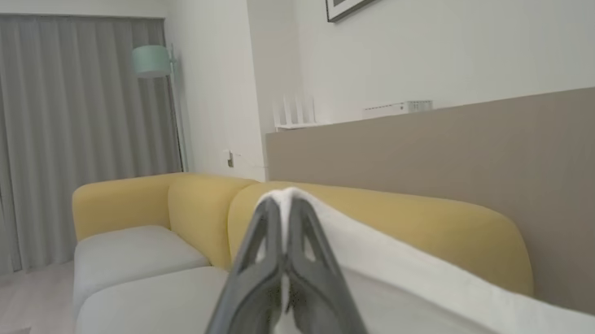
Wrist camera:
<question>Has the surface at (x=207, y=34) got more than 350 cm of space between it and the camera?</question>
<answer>no</answer>
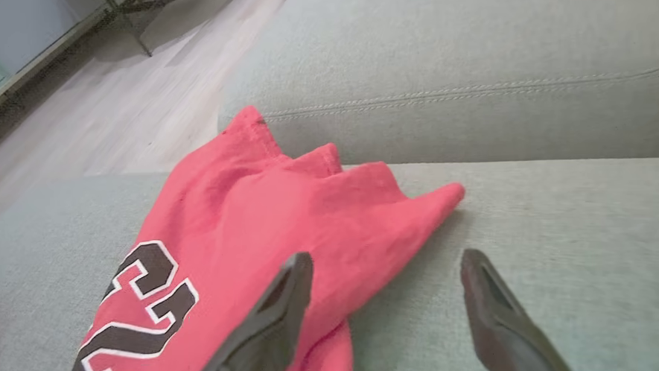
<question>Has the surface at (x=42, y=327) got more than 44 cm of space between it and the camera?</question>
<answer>no</answer>
